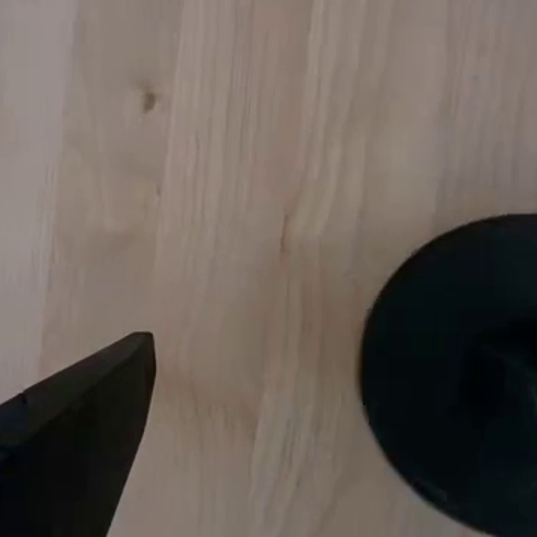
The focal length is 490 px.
Please check if the fingers are aligned to the small round black disc-shaped puck at (x=534, y=287) within 2 cm.
(1) No (2) Yes

1

How far does the arm still need to advance before the fingertips are even with the small round black disc-shaped puck at (x=534, y=287)?

0.6 cm

